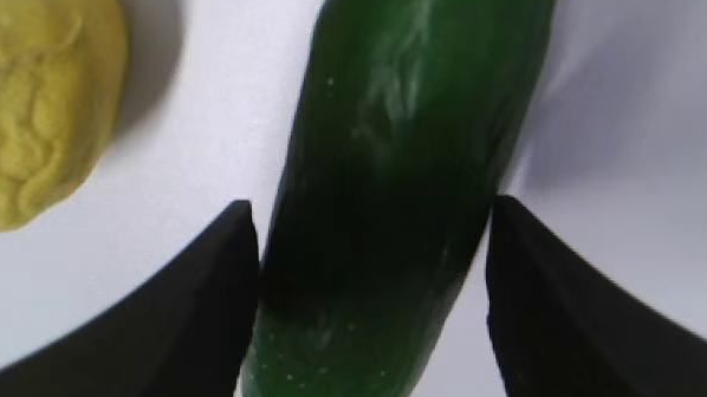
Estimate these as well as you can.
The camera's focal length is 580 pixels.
Q: If the image were wrongly displayed as its mirror image, which way would one look from the lemon near (40, 78) to find the cucumber near (430, 114), right or left?
A: left
Q: If the aim is to nudge the cucumber near (430, 114) so it ends up further from the lemon near (40, 78), should the gripper contact the cucumber near (430, 114) on its right or left side from the camera's perspective?
A: left
